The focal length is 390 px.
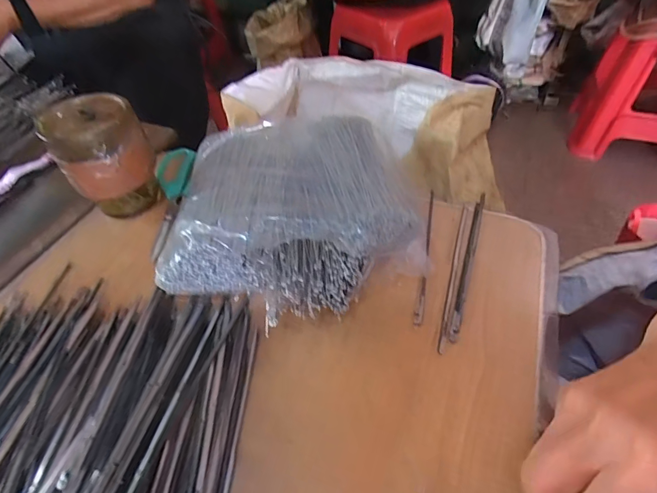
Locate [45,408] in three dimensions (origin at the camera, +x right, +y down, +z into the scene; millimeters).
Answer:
(-196, 112, 269)

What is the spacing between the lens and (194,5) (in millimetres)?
1880

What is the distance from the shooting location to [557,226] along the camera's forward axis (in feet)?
4.193

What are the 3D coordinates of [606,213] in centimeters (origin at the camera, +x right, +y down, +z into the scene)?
(91.4, -11.0, 128.2)

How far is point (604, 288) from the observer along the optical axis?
497mm

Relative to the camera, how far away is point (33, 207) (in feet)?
1.423

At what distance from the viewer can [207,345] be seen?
0.314 m

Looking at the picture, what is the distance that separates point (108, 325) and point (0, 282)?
145 mm

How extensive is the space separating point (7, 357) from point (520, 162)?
1549mm

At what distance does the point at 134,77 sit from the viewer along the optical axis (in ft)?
2.767

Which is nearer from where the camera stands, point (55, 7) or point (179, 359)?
point (179, 359)

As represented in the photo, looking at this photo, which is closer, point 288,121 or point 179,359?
point 179,359

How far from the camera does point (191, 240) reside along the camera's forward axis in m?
0.309

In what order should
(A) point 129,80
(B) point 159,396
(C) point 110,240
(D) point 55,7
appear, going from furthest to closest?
1. (A) point 129,80
2. (D) point 55,7
3. (C) point 110,240
4. (B) point 159,396

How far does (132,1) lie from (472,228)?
2.306 ft

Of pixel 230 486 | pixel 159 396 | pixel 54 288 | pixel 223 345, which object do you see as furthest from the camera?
pixel 54 288

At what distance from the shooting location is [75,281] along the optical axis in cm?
37.0

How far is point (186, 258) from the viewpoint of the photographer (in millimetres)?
308

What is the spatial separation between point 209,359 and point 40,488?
11.9 cm

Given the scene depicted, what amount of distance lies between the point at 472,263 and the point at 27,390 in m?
0.367

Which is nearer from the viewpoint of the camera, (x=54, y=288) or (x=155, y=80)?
(x=54, y=288)

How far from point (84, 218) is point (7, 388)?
0.657 feet

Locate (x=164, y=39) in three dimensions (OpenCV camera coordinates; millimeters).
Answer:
(-360, -455, 858)
